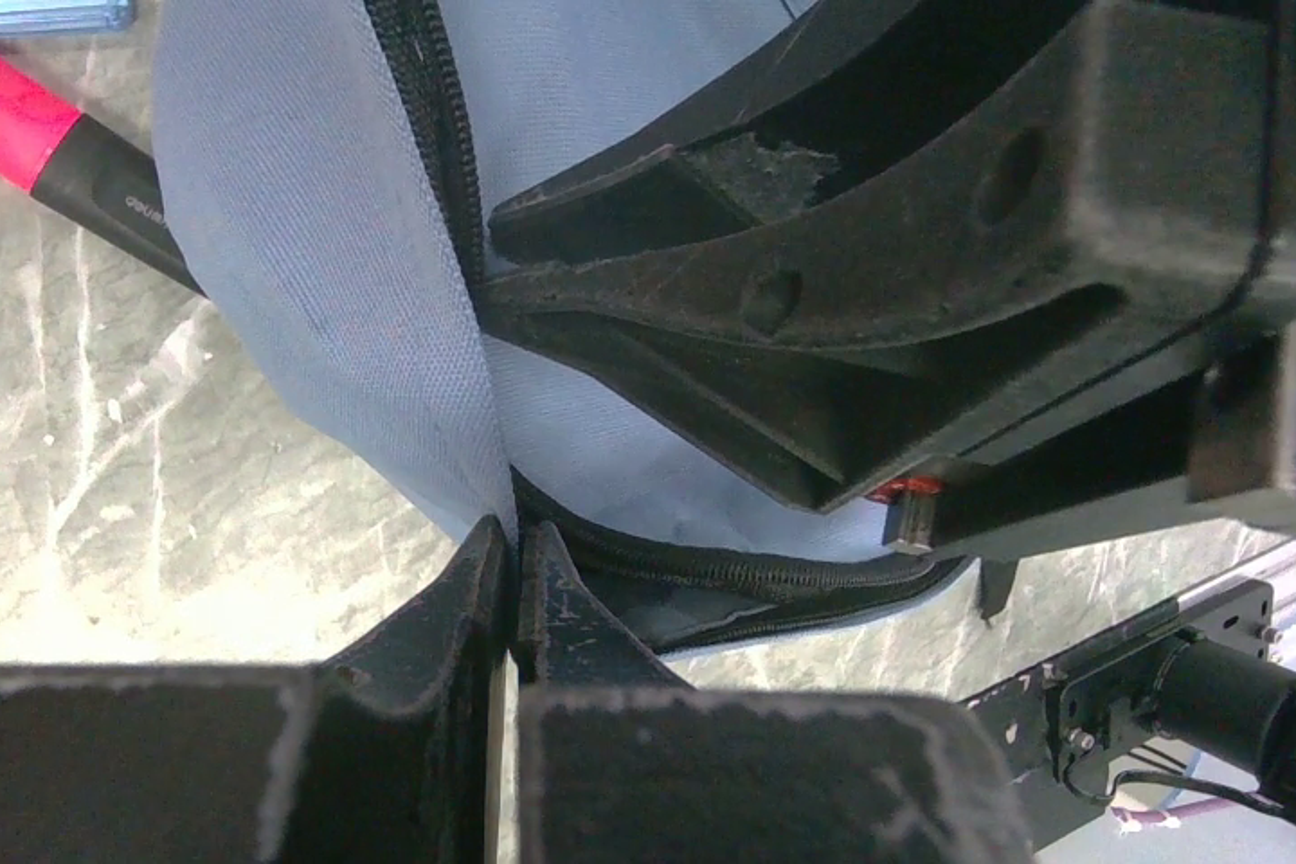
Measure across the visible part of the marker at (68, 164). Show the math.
Real span ≈ 2.7 cm
Opposite edges: (43, 204), (96, 122)
Span in the image = sqrt((96 - 43)^2 + (204 - 122)^2) = 98 px
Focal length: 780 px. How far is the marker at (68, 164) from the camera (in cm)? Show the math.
Depth = focal length * real span / span in the image = 780 * 2.7 / 98 = 21.5 cm
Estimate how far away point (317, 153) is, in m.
0.125
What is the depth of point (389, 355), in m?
0.128
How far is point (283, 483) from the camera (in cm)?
26.2
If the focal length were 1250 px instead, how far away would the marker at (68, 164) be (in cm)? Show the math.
Depth = focal length * real span / span in the image = 1250 * 2.7 / 98 = 34.4 cm
